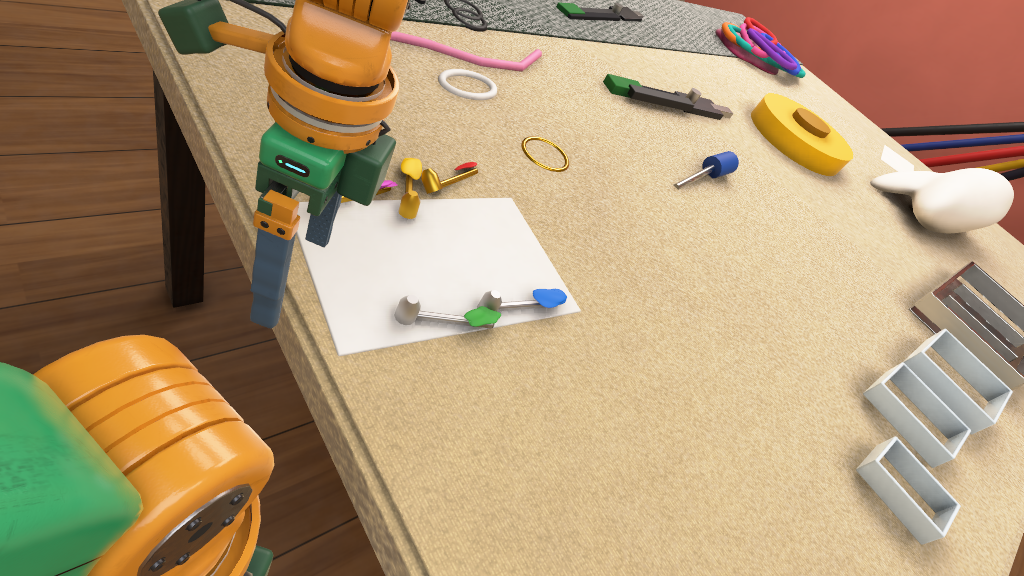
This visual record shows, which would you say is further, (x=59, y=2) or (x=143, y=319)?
(x=59, y=2)

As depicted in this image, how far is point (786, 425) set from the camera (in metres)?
0.62

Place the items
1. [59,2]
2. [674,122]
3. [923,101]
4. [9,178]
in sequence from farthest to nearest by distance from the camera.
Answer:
[923,101]
[59,2]
[9,178]
[674,122]

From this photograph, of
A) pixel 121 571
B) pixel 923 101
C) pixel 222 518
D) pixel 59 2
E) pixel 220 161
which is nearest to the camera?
pixel 121 571

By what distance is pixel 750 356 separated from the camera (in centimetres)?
67.8

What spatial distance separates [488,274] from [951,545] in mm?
591

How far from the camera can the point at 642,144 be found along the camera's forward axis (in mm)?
942

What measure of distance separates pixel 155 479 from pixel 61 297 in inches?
50.58

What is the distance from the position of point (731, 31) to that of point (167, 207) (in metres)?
1.49

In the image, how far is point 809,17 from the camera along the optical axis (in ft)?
8.71

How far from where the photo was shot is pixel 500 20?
1.03 metres

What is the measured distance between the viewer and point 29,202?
1.21 meters

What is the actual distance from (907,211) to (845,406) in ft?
2.79

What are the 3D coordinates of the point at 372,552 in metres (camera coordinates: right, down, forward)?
(-0.265, 0.502, 1.041)

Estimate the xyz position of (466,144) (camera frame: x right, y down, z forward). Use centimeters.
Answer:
(-6.0, -19.0, 72.5)

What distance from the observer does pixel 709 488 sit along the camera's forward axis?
519 mm

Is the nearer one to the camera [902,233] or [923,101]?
[902,233]

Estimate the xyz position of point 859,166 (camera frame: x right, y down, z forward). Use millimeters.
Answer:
(865, -302, 1364)

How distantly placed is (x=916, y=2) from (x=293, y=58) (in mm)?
2977

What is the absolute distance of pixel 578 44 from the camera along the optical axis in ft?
3.68

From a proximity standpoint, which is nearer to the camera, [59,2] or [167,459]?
[167,459]

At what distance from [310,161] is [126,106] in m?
1.59

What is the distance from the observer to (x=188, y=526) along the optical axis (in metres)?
0.14
